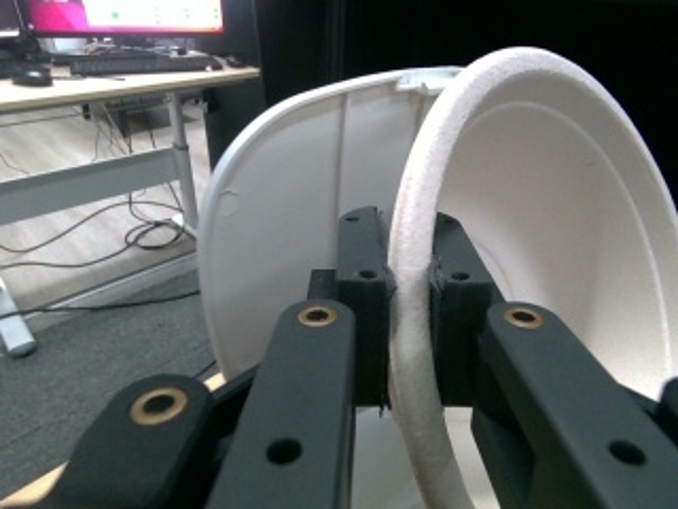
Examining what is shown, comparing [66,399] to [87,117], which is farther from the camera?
[87,117]

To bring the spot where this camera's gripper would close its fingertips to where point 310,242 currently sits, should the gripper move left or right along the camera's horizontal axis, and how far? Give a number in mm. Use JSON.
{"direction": "left", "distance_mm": 26}

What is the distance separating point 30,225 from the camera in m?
2.063

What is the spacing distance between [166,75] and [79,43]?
1.251 ft

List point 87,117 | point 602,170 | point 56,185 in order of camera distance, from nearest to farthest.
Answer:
point 602,170
point 56,185
point 87,117

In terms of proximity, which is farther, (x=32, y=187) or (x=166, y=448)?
(x=32, y=187)

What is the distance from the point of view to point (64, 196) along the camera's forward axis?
165.1 cm

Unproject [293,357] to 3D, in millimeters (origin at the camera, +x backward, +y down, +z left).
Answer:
(-66, 15, 6)

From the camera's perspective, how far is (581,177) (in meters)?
0.173

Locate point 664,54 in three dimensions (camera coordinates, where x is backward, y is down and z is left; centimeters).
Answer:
(-80.0, -36.6, -59.3)

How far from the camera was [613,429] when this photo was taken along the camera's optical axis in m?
0.051

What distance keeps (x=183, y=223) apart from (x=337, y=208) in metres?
2.025

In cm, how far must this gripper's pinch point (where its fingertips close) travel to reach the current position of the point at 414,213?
2.0

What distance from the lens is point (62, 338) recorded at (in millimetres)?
1470

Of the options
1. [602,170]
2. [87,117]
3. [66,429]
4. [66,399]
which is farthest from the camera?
[87,117]

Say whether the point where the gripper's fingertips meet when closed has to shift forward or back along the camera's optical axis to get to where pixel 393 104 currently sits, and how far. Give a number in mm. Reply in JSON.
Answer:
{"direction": "forward", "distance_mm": 41}

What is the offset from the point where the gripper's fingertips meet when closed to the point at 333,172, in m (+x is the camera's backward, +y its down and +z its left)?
(-0.042, -0.029, 0.018)

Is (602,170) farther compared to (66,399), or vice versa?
(66,399)

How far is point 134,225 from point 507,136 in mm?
2160

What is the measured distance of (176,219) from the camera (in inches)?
83.15

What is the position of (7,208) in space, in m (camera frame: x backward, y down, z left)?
(-1.538, -0.147, 1.070)

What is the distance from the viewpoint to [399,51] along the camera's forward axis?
1352 mm

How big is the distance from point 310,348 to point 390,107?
107mm

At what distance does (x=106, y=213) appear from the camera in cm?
218.9

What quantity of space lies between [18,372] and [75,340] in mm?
164

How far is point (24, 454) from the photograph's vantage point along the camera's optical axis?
3.710 feet

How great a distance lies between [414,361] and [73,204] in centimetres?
187.3
